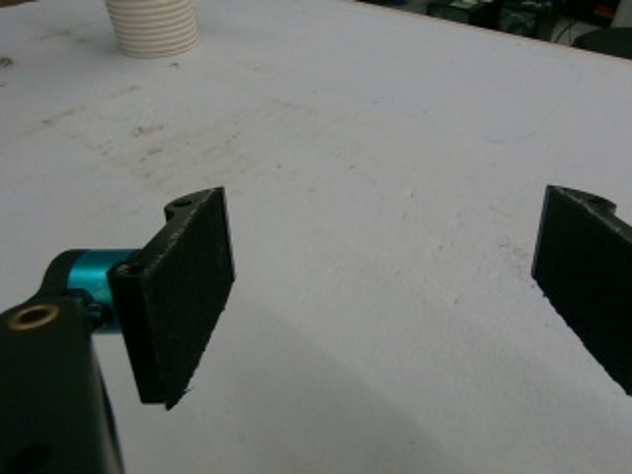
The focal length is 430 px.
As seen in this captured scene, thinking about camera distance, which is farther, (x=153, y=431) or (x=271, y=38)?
(x=271, y=38)

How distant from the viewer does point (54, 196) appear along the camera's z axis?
25.0 cm

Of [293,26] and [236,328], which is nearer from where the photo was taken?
[236,328]

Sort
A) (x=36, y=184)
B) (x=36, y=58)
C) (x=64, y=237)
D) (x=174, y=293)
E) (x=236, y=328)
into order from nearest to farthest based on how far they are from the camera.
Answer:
(x=174, y=293), (x=236, y=328), (x=64, y=237), (x=36, y=184), (x=36, y=58)

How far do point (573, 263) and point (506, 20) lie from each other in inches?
68.15

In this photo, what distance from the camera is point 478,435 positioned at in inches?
5.53

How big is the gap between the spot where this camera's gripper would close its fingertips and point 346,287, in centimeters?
8.1

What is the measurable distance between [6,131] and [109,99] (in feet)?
0.23

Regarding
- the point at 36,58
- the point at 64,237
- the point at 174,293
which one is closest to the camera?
the point at 174,293

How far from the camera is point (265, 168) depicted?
260mm

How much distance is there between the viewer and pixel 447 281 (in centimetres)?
19.0

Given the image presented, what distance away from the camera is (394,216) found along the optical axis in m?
0.22

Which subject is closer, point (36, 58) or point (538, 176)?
point (538, 176)

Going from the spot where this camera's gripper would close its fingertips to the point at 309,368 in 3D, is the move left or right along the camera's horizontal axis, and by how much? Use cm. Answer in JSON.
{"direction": "left", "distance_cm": 2.0}

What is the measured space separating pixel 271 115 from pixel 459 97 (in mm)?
142

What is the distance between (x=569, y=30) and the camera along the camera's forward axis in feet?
6.36

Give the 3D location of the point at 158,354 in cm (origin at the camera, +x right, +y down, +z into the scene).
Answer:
(-2.7, 2.0, 7.6)

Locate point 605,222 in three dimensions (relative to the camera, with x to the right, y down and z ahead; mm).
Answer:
(59, -3, 83)

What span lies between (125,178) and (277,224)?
102mm

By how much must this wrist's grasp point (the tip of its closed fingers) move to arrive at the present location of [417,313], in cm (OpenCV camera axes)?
(2.5, 2.6, 6.7)

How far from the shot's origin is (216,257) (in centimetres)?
10.6

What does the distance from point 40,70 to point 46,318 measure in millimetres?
403

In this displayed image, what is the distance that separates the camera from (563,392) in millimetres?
149

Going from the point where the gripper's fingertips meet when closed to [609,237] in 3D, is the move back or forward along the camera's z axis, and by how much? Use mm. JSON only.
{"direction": "back", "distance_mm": 30}

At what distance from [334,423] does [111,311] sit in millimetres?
94

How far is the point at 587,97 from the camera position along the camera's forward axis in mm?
311

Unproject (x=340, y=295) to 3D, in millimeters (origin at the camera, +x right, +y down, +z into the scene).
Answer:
(11, 25, 187)
